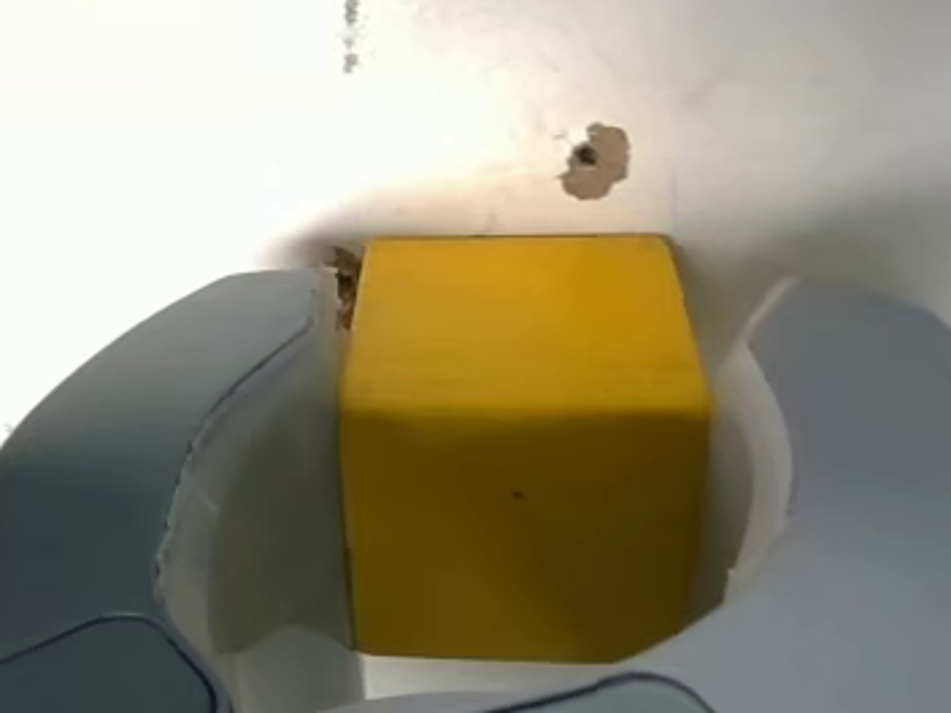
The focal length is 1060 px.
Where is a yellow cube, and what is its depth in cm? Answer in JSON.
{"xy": [528, 401], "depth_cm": 11.2}
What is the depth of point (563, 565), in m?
0.119
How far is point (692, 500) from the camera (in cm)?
11.2
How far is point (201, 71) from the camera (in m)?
0.138
